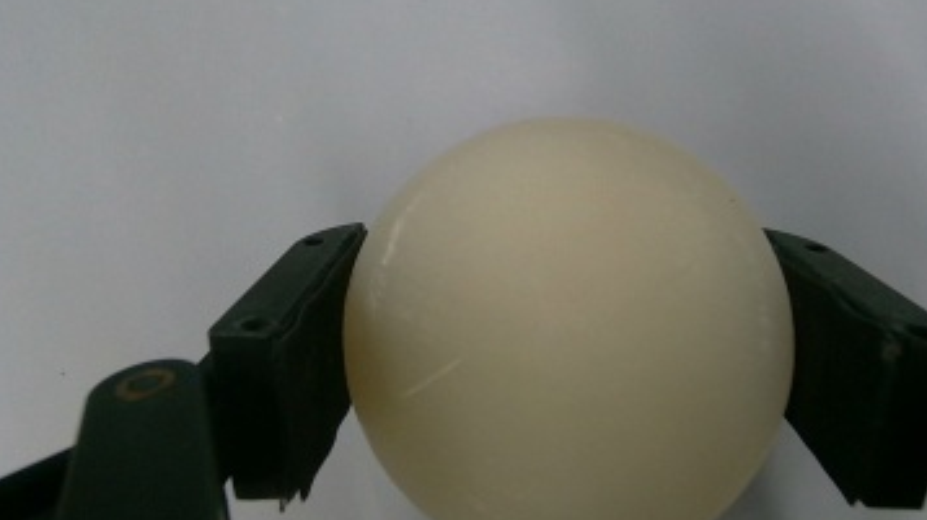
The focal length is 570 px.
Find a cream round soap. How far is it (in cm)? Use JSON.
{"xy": [570, 327], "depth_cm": 7.3}
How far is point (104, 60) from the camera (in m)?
0.123
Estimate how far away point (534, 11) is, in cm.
11.7
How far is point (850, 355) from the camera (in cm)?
7.0
